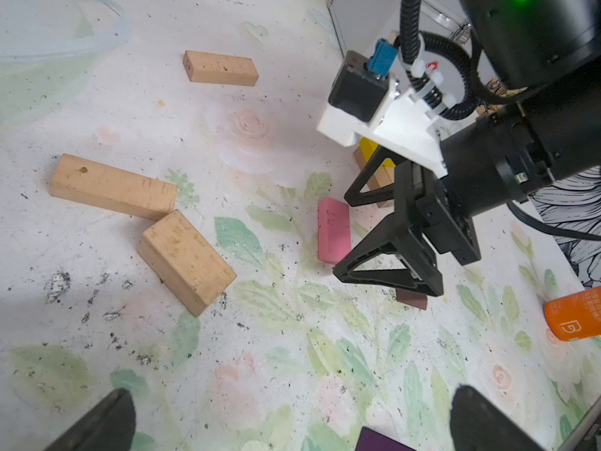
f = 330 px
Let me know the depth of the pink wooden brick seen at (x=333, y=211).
12.5 inches

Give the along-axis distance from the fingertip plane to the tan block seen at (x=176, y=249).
4.7 inches

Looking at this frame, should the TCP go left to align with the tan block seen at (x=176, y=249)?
Yes

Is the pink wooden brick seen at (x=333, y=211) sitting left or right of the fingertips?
Right

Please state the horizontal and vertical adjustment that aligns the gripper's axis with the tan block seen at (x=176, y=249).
2.9 inches left and 0.8 inches down

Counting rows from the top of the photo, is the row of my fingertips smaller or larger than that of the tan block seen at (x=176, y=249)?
Larger

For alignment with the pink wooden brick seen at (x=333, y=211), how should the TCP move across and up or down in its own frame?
1.6 inches right and 1.8 inches down

